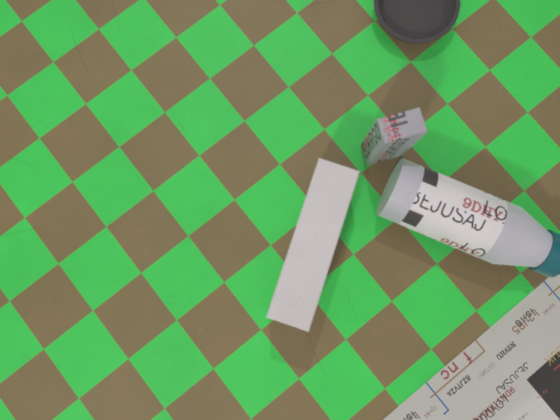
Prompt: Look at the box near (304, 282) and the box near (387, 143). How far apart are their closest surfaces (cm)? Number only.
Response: 2.0

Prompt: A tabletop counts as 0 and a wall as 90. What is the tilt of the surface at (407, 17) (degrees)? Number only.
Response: 0

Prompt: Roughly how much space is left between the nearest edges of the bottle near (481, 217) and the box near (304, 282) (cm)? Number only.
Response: 2.4

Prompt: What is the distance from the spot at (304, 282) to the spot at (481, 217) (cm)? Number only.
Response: 12.2

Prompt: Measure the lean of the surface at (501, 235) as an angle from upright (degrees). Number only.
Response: 72

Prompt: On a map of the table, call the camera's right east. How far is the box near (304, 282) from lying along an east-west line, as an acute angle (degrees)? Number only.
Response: 72

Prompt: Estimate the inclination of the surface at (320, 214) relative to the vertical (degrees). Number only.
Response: 90

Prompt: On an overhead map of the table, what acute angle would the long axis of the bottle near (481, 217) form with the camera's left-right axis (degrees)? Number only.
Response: 23

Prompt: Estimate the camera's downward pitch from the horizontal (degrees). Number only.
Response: 82

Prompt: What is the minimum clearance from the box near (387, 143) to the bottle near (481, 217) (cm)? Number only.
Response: 0.6

